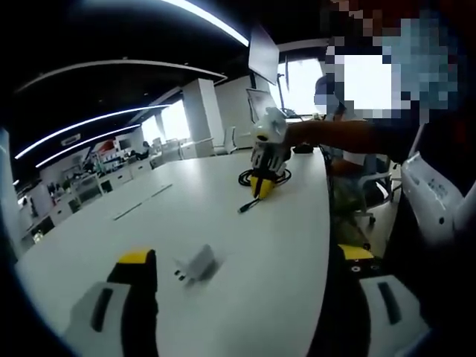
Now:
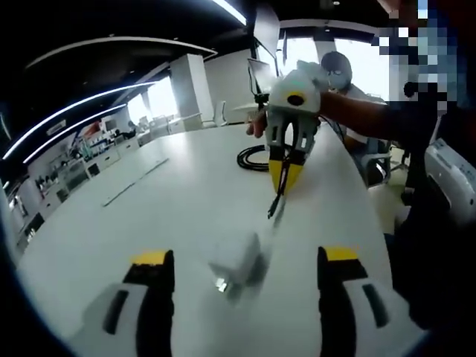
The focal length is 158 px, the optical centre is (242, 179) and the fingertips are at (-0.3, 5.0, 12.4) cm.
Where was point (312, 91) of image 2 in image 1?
[271, 130]
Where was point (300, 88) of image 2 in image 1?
[263, 129]
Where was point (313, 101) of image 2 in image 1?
[275, 136]
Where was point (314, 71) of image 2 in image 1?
[275, 115]
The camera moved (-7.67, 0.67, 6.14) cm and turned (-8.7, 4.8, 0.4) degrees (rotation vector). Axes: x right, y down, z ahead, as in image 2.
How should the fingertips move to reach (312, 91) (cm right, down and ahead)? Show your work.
Match in image 1: (271, 130)
Lens distortion: too large to triangulate
Depth ≈ 17.8 cm
Right of the camera ≈ 9.7 cm
Down from the camera ≈ -12.1 cm
From the fingertips = (right, down, depth) − fingertips = (9.7, -12.1, 17.8) − (-0.3, 5.0, 12.4) = (10.0, -17.1, 5.4) cm
If I closed now, would that point be between the fingertips? no
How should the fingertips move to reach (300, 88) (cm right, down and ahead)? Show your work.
Match in image 1: (263, 129)
Lens distortion: too large to triangulate
Depth ≈ 17.9 cm
Right of the camera ≈ 7.9 cm
Down from the camera ≈ -12.5 cm
From the fingertips = (right, down, depth) − fingertips = (7.9, -12.5, 17.9) − (-0.3, 5.0, 12.4) = (8.2, -17.5, 5.5) cm
If I closed now, would that point be between the fingertips? no
